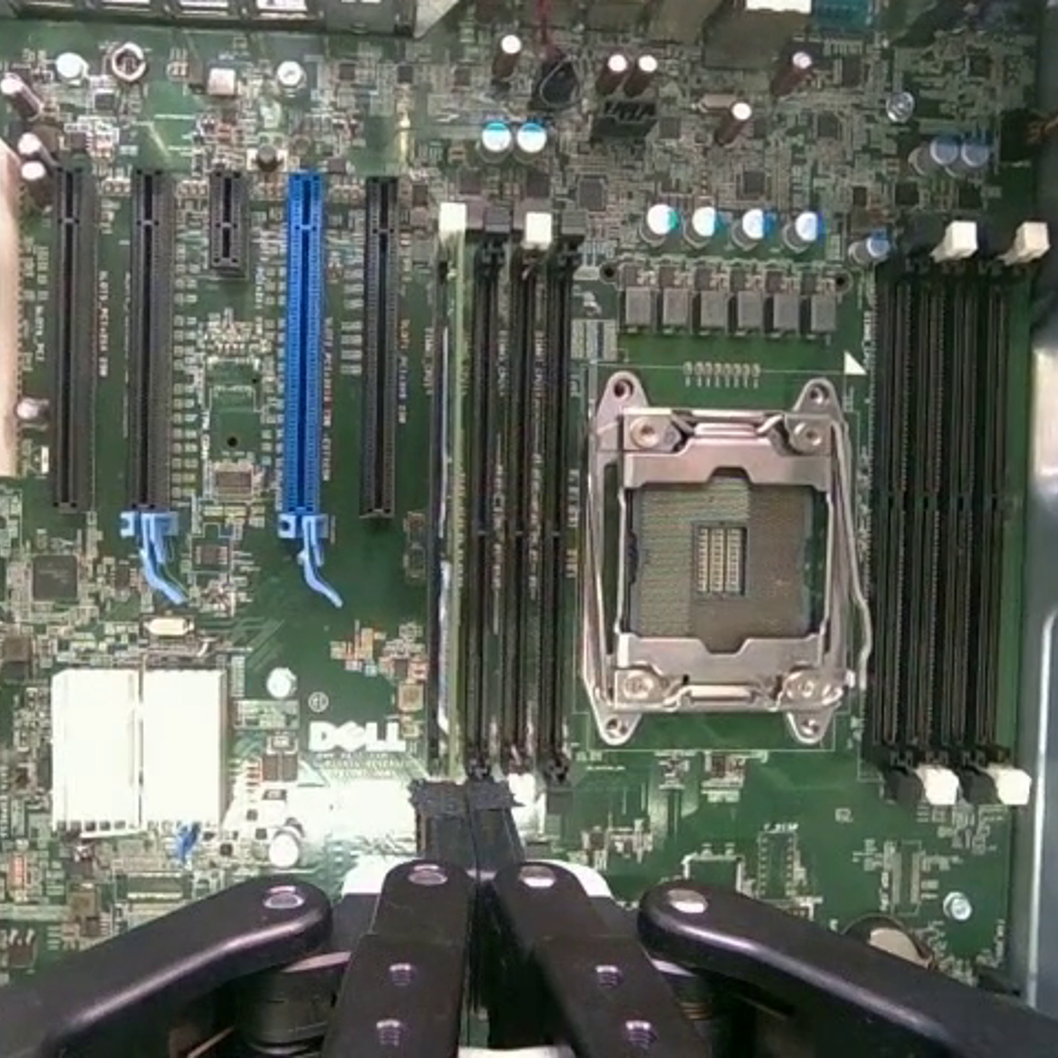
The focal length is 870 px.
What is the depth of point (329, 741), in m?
0.24
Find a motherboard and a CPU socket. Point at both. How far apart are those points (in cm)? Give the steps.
Motherboard: pixel (505, 395), depth ~ 23.9 cm
CPU socket: pixel (721, 605), depth ~ 24.2 cm
Offset across the image ~ 8.4 cm
Depth offset = 24.2 - 23.9 = 0.3 cm
Total distance = sqrt(offset across the image**2 + depth offset**2) = sqrt(8.4**2 + 0.3**2) = 8.4 cm
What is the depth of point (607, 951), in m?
0.09
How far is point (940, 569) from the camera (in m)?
0.25
